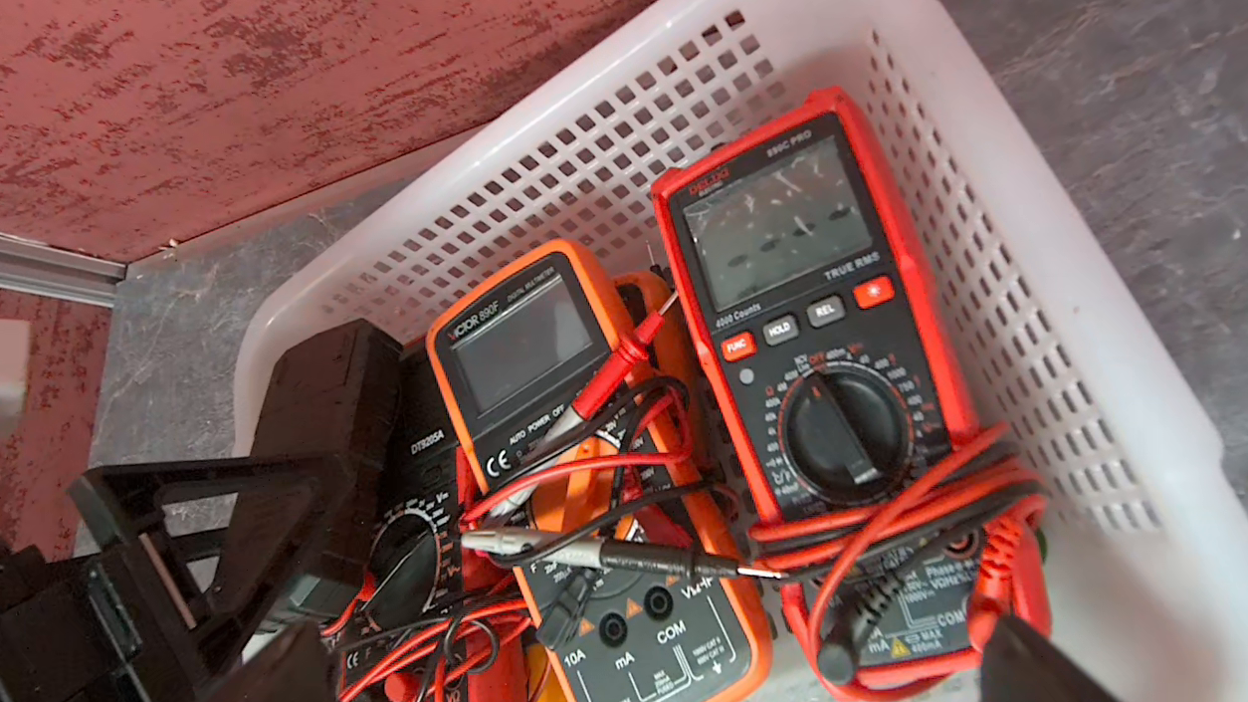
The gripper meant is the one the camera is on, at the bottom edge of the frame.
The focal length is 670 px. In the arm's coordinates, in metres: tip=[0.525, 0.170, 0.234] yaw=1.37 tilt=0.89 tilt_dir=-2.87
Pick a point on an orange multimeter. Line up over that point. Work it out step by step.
Orange multimeter: pixel (660, 647)
Going straight down, the gripper lands at: (842, 588)
Gap right in the picture ~ -0.071 m
Gap up in the picture ~ -0.024 m
Picture right, in the arm's axes = (cos(yaw), sin(yaw)) = (cos(1.37), sin(1.37)) = (0.199, 0.980)
Picture up, in the arm's axes = (-sin(yaw), cos(yaw)) = (-0.980, 0.199)
Move = gap right * picture right + gap up * picture up = -0.071 * (0.199, 0.980) + (-0.024) * (-0.980, 0.199) = (0.009, -0.074) m
Goal = tip + move = (0.525, 0.170) + (0.009, -0.074) = (0.534, 0.096) m
Length of the move = sqrt(0.009**2 + (-0.074)**2) = 0.075 m
Lined up to begin with (within 0.02 m)? 0.075 >= 0.02, so no
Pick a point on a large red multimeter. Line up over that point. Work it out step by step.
Large red multimeter: pixel (806, 286)
Going straight down, the gripper lands at: (842, 588)
Gap right in the picture ~ -0.007 m
Gap up in the picture ~ 0.084 m
Picture right, in the arm's axes = (cos(yaw), sin(yaw)) = (cos(1.37), sin(1.37)) = (0.199, 0.980)
Picture up, in the arm's axes = (-sin(yaw), cos(yaw)) = (-0.980, 0.199)
Move = gap right * picture right + gap up * picture up = -0.007 * (0.199, 0.980) + 0.084 * (-0.980, 0.199) = (-0.084, 0.010) m
Goal = tip + move = (0.525, 0.170) + (-0.084, 0.010) = (0.441, 0.180) m
Length of the move = sqrt((-0.084)**2 + 0.010**2) = 0.085 m
Lined up to begin with (within 0.02 m)? 0.085 >= 0.02, so no
